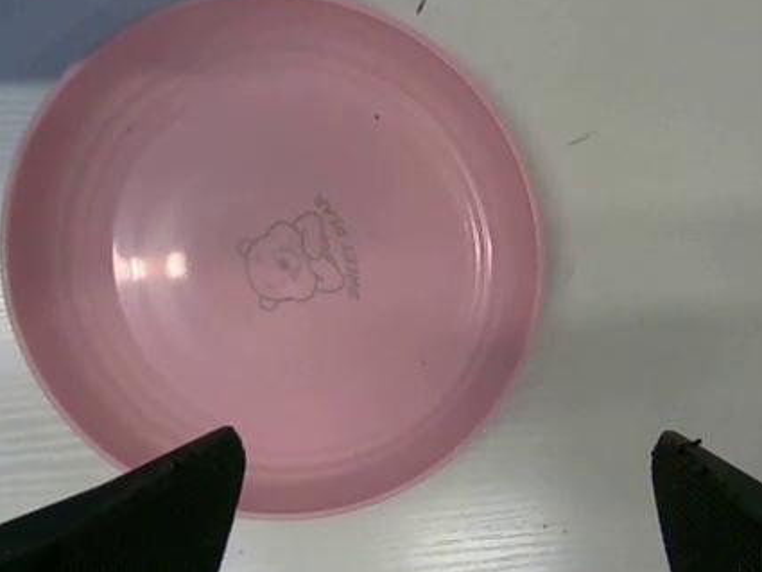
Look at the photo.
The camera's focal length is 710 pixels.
whats the distance to the plate at 271,225 from the gripper fingers
[A] 26 cm [B] 17 cm [C] 11 cm
[B]
